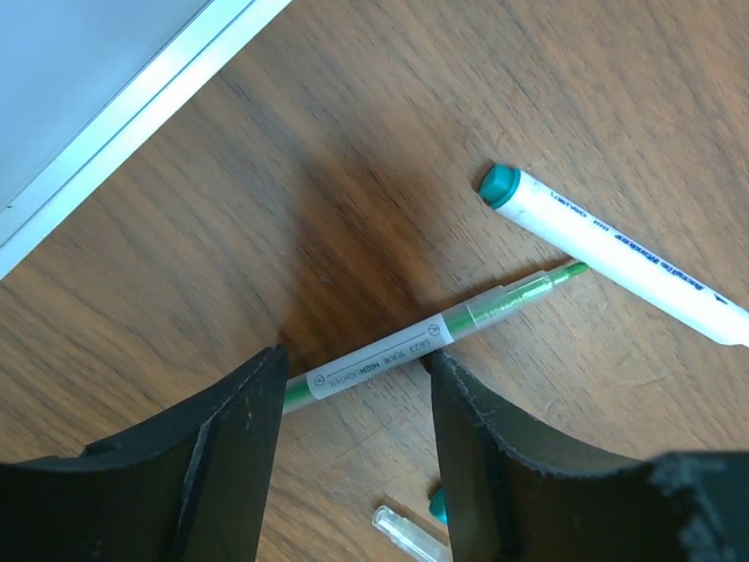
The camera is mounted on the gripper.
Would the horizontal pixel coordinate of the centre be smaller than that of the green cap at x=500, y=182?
yes
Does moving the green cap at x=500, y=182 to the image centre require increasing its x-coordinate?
no
